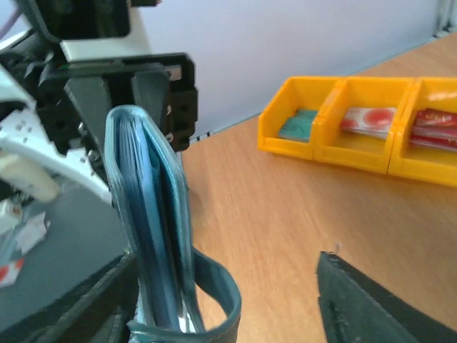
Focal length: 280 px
Q1. teleop check: sideways distance from claw to the card holder near (146, 221) (inches)?
A1. 1.0 inches to the left.

Q2. To have my jaws aim straight at the card holder near (146, 221), which way in my camera view: up or down?
A2. Up.

